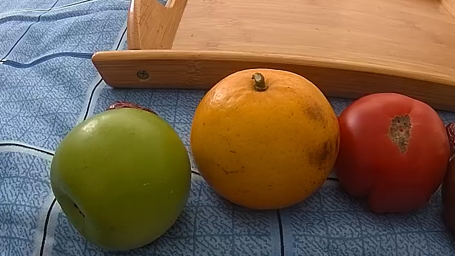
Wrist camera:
In a mirror-image copy of this photo, is the big orange at column 266, row 130 to the right or left of the round green fruit at column 121, row 166?
A: right B: left

B: left

Which way, right or left, would the big orange at column 266, row 130 travel in the picture if someone kicked it straight at the round green fruit at column 121, row 166?
A: left B: right

A: left

